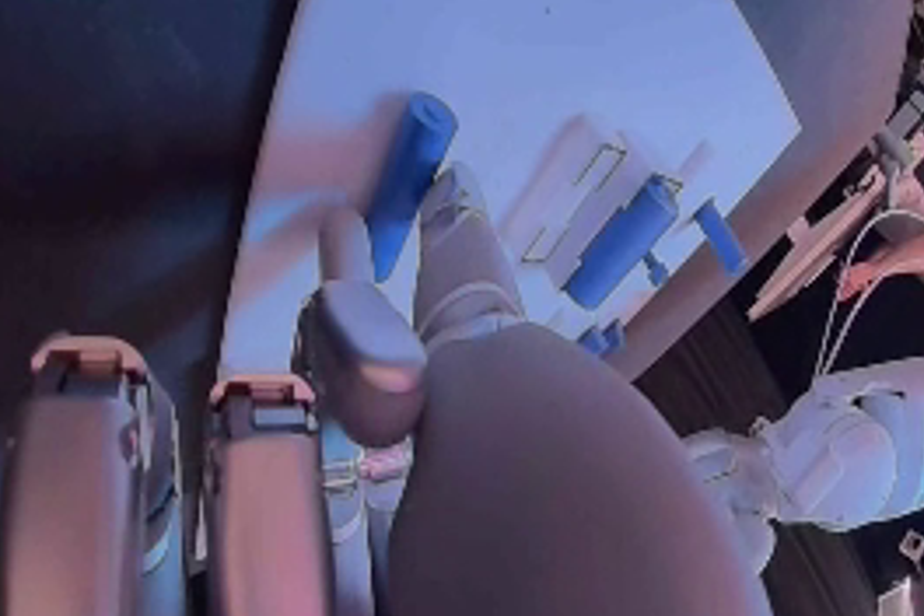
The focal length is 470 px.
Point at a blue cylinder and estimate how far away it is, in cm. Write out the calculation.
Position in the image: (624, 239)
Opposite edges: (572, 294), (673, 192)
Size in the image = √((673 - 572)² + (294 - 192)²) = 144 px
Physical size ≈ 6.1 cm
Depth = focal length · physical size / size in the image = 470 · 6.1 / 144 = 19.9 cm
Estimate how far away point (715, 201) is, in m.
0.31
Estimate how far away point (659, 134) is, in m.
0.20
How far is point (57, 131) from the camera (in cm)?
7.6
